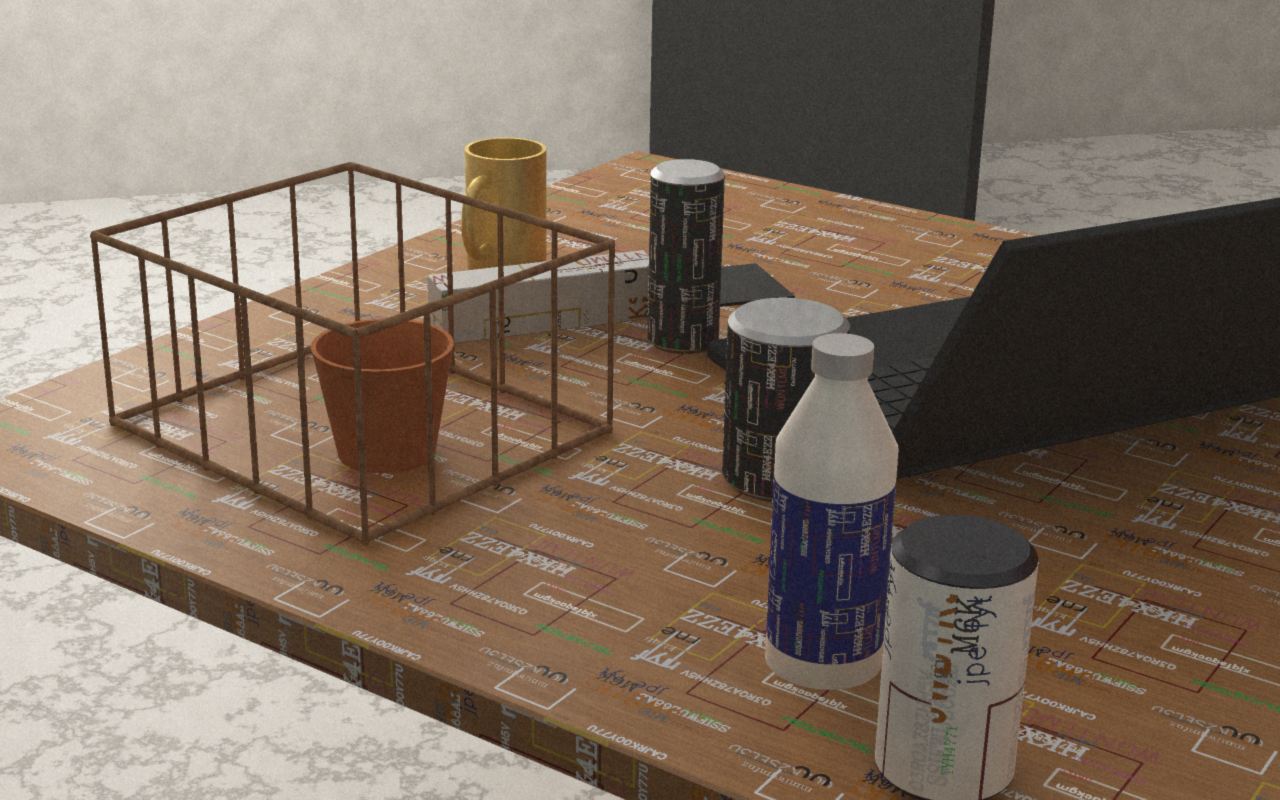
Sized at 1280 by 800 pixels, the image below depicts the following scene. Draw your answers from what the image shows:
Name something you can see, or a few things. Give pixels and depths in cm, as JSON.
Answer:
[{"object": "box", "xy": [535, 297], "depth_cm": 140.8}, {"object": "can", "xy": [685, 255], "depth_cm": 135.3}]

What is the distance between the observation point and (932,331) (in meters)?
1.41

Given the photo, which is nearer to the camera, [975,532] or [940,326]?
[975,532]

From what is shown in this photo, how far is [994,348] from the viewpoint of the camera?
1113 mm

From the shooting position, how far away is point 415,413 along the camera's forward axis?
1180mm

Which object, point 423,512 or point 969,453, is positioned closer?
point 423,512

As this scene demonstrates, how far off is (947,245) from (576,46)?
245.9cm

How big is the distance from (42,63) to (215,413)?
266.3 centimetres

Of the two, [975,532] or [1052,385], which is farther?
[1052,385]

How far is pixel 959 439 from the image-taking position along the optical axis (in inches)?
46.98

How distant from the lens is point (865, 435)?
92.6 cm

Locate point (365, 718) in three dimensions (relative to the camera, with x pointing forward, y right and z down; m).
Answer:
(2.116, -0.306, 0.355)

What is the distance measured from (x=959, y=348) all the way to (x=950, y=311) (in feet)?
1.16

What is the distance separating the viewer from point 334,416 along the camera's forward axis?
1188 millimetres

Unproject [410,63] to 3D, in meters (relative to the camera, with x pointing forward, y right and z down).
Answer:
(3.893, -0.470, -0.690)

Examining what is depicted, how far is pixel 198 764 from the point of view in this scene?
2.03 m

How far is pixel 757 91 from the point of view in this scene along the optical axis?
379.0 cm

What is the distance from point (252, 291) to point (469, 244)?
1.297 feet
